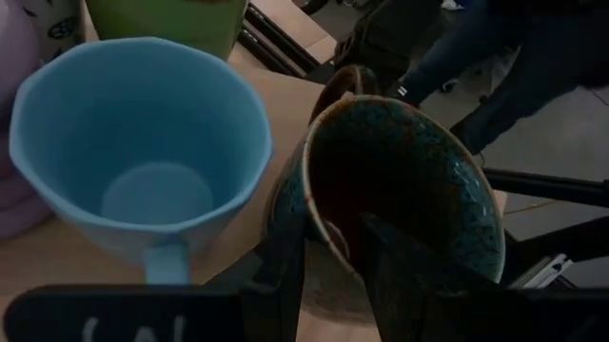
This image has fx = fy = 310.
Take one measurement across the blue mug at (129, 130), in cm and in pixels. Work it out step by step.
True span ~ 8.7 cm
Edge pixels: (43, 67), (240, 211)
Span in the image = sqrt((240 - 43)**2 + (211 - 67)**2) = 244 px
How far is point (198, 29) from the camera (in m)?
0.16
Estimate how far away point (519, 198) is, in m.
2.01
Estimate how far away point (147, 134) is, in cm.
16.8
